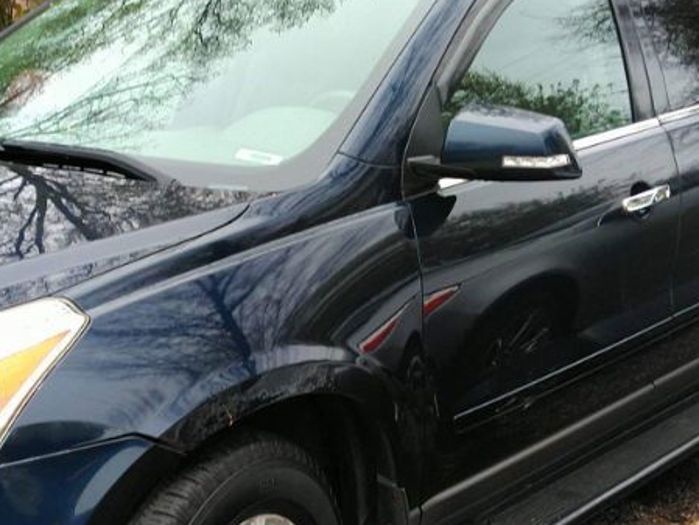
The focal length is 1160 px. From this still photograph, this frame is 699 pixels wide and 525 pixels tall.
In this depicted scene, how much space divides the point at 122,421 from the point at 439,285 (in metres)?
0.92

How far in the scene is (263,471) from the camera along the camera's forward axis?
2.13 m

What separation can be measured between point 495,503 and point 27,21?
2029mm

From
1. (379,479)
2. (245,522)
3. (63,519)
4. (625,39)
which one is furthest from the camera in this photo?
(625,39)

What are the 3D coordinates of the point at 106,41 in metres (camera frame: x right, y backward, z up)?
(-0.66, -3.14, 0.59)

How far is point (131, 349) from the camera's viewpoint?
6.41ft

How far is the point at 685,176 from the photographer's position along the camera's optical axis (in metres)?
3.38

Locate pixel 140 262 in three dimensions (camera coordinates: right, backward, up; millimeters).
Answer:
(-380, -2087, -1)

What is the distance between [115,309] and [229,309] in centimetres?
24

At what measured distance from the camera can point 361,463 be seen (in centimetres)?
249

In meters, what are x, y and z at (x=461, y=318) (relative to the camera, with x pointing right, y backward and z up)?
(0.25, -2.63, -0.13)

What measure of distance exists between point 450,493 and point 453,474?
5cm

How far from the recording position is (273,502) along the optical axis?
217cm

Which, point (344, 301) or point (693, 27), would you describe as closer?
point (344, 301)

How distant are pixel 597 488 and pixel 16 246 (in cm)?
178

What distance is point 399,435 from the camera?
249 cm

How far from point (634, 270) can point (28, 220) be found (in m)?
1.69

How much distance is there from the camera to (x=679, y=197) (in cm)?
335

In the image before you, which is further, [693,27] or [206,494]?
[693,27]

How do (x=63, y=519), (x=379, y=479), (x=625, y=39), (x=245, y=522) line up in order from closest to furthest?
(x=63, y=519), (x=245, y=522), (x=379, y=479), (x=625, y=39)

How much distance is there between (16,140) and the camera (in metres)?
2.79

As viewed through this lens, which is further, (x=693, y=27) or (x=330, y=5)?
(x=693, y=27)

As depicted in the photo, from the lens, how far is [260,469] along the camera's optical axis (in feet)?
6.96
